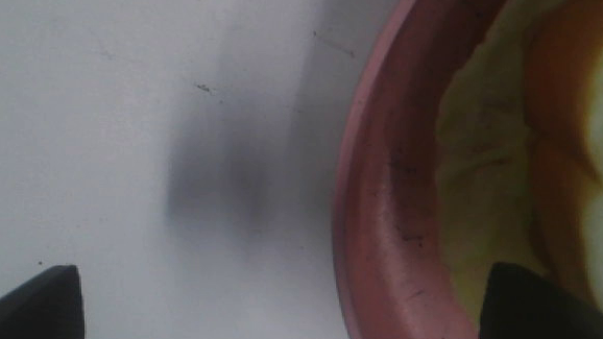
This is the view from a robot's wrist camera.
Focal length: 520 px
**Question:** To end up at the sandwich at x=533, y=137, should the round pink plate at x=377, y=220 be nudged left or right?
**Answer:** right

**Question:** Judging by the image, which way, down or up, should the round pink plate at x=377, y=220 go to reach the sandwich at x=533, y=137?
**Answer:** up

